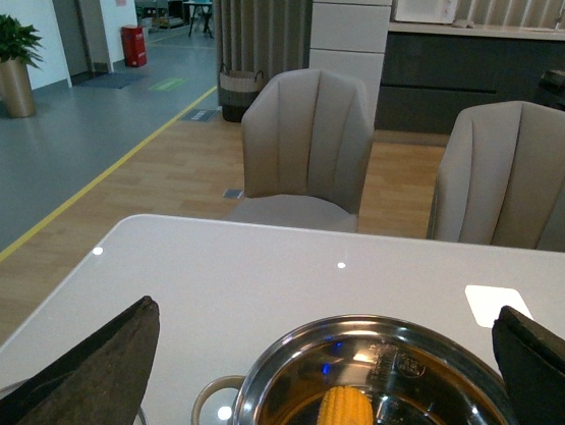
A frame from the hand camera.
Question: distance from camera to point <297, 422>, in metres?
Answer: Roughly 0.38 metres from the viewpoint.

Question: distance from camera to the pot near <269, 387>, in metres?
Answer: Roughly 0.34 metres from the viewpoint.

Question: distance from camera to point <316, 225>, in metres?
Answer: Roughly 1.41 metres from the viewpoint.

